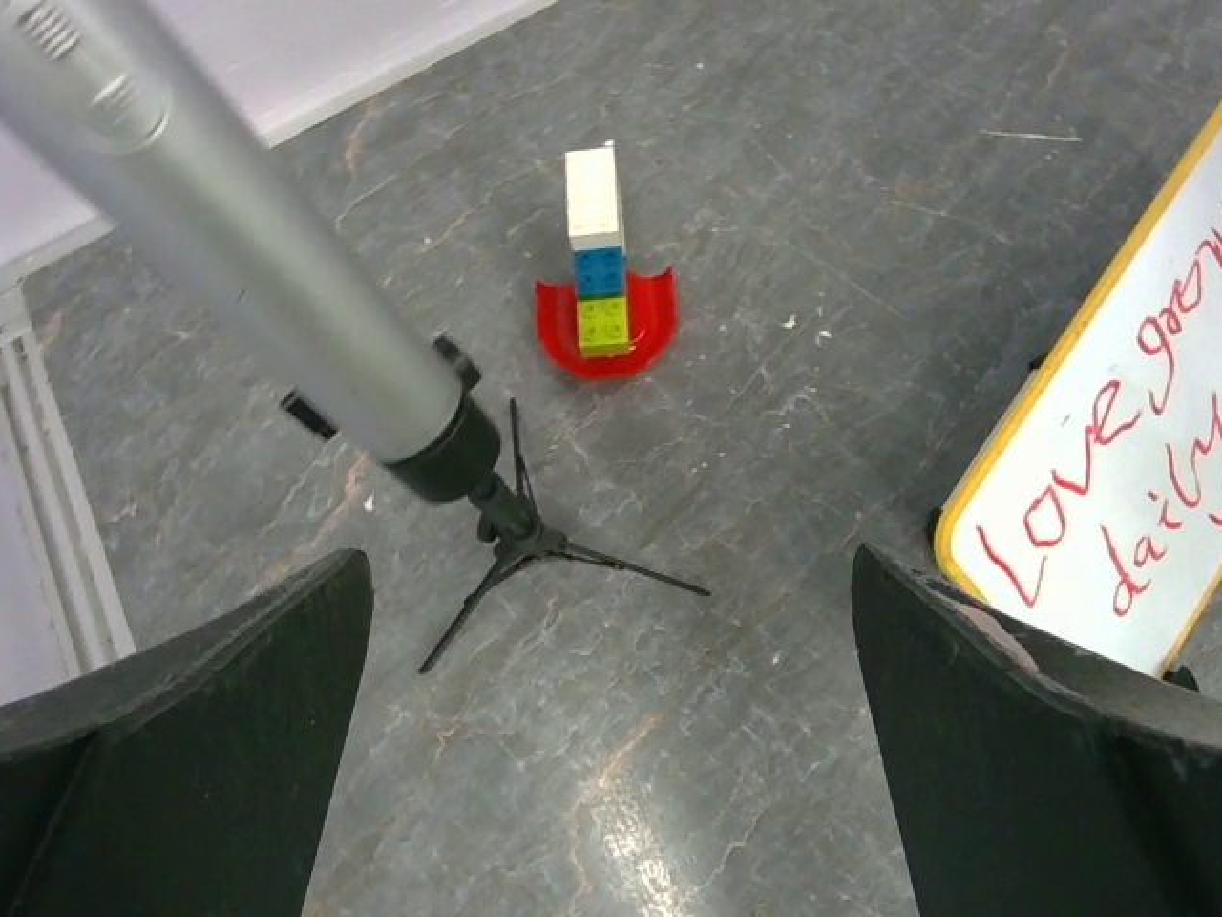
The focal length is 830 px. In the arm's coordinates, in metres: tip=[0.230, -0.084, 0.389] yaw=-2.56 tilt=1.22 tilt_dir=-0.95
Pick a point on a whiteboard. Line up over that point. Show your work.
Whiteboard: at (1125, 472)
Spot straight below the gripper: (686, 694)
Offset right in the picture ≈ 0.229 m
Offset up in the picture ≈ 0.097 m
Picture right, in the arm's axes = (cos(yaw), sin(yaw)) = (cos(-2.56), sin(-2.56)) = (-0.836, -0.549)
Picture up, in the arm's axes = (-sin(yaw), cos(yaw)) = (0.549, -0.836)
Move = offset right × picture right + offset up × picture up = 0.229 × (-0.836, -0.549) + 0.097 × (0.549, -0.836) = (-0.138, -0.207) m
Target = tip + move = (0.230, -0.084) + (-0.138, -0.207) = (0.092, -0.291) m
Distance to move = √((-0.138)² + (-0.207)²) = 0.249 m
Lined up to begin with (within 0.02 m)? 0.249 ≥ 0.02, so no
